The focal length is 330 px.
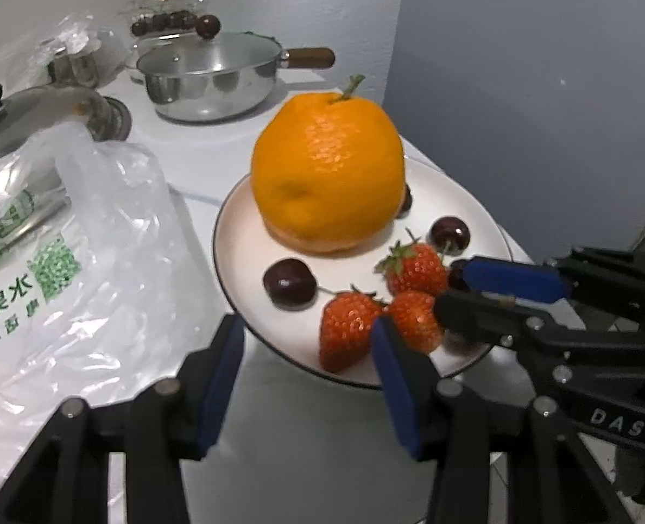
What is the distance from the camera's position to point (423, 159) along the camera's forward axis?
1.036ft

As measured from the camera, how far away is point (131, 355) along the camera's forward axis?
0.517 feet

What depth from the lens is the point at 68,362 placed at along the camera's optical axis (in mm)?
146

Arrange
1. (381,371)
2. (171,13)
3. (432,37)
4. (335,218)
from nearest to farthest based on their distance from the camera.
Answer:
(381,371)
(335,218)
(171,13)
(432,37)

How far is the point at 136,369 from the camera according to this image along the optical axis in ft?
0.501

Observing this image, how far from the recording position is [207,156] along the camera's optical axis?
0.282 m

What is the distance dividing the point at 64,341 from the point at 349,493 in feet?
0.591

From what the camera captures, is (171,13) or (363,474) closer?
(363,474)

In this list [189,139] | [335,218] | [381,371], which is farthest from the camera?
[189,139]

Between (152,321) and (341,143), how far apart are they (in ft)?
0.403

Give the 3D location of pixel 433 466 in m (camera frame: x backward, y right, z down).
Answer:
(-0.141, 0.058, 0.106)

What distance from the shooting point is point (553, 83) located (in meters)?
0.281

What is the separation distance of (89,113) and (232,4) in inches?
15.13

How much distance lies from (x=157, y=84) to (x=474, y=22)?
0.407 metres

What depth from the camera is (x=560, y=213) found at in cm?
34.8

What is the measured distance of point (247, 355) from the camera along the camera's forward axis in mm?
172

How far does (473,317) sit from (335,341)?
62 mm

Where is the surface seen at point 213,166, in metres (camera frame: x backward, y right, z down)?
(-0.273, -0.095, -0.083)

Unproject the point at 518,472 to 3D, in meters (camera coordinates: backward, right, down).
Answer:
(-0.058, 0.048, 0.051)

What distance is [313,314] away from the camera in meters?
0.182

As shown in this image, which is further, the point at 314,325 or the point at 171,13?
the point at 171,13

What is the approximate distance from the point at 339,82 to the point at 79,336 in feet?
2.478

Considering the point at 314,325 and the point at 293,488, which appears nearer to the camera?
the point at 293,488
